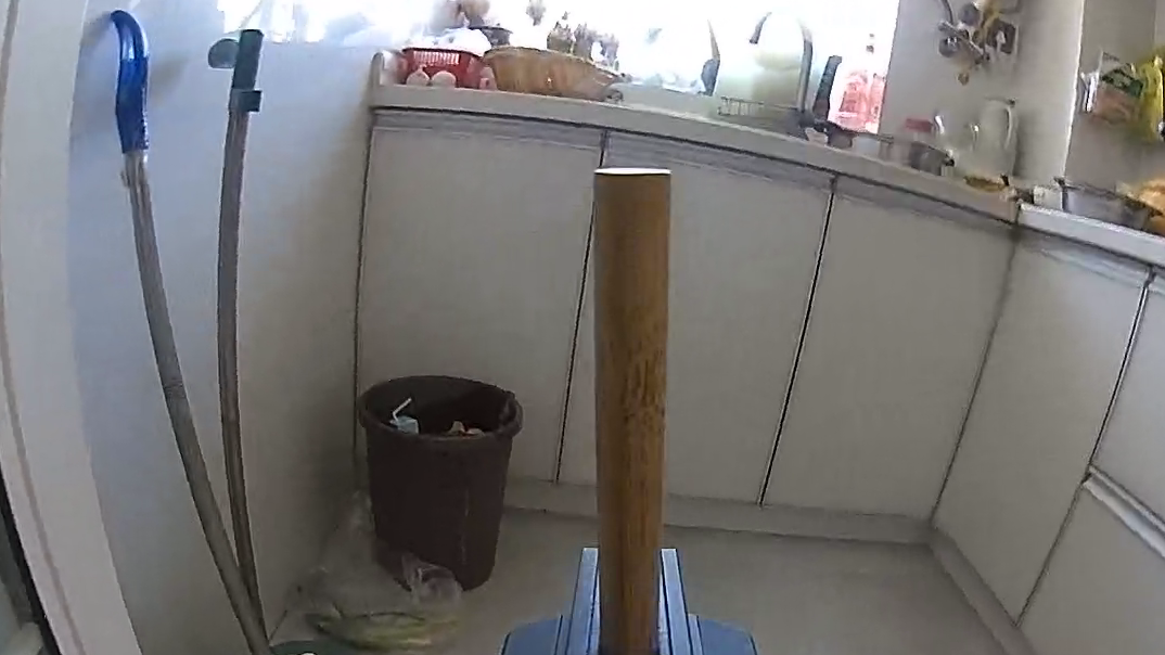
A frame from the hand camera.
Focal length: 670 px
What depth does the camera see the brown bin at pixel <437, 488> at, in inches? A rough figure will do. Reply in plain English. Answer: In this image, the depth of the brown bin at pixel <437, 488> is roughly 37 in.
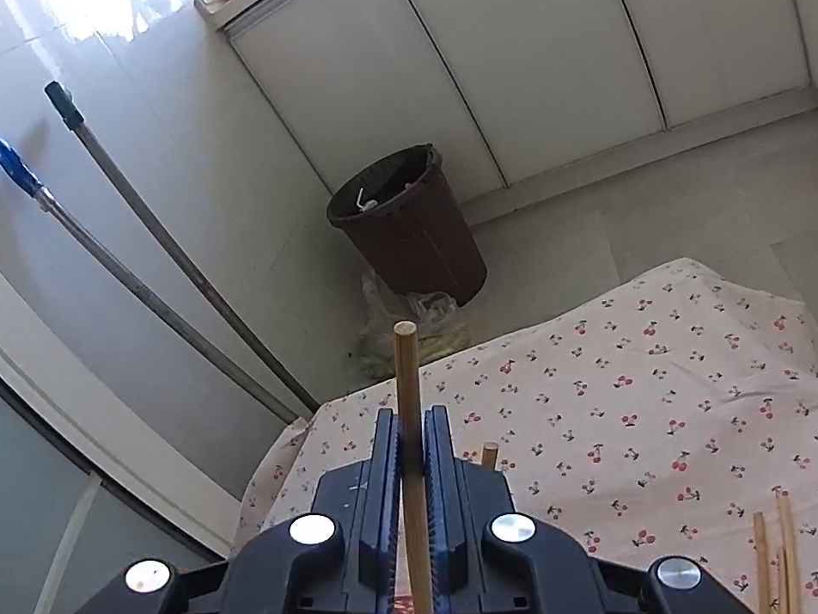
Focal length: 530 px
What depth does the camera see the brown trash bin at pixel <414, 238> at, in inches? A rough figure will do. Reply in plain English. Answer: In this image, the depth of the brown trash bin at pixel <414, 238> is roughly 40 in.
